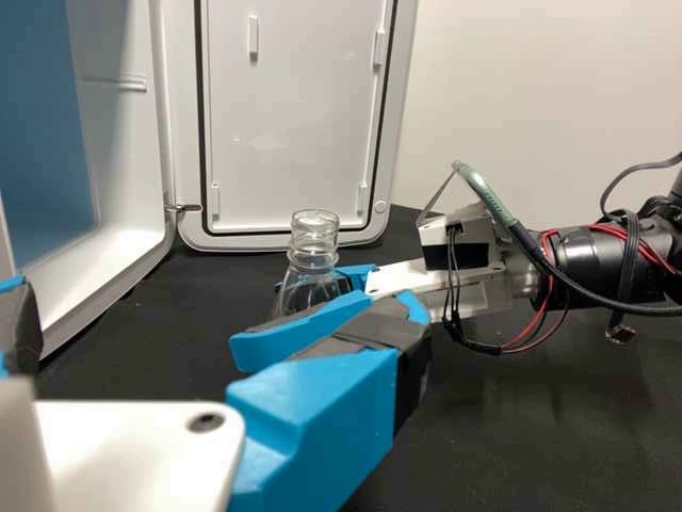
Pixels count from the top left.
Q: At what distance from the camera does the point at (x=465, y=368) appear?
A: 41.6 centimeters
Q: Would you say the point at (x=36, y=222) sits under 60 centimeters away from the camera?
A: yes
Q: How much is the distance from the point at (x=175, y=42) to the point at (x=145, y=194)?
A: 16.1 centimeters
